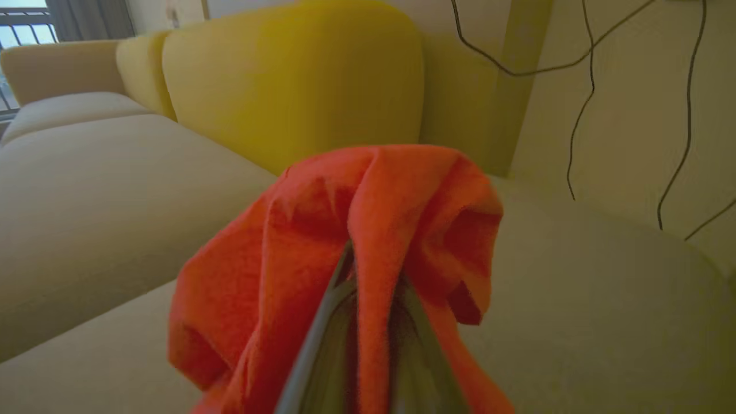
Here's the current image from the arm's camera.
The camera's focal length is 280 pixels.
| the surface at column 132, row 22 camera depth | 211 cm |
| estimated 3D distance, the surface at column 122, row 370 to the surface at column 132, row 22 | 293 cm |
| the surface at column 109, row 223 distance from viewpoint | 43 cm |
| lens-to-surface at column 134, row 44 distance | 126 cm |
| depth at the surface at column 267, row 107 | 62 cm |
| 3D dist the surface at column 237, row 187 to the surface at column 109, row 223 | 21 cm |
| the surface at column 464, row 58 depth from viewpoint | 57 cm |
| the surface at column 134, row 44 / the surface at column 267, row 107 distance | 119 cm |
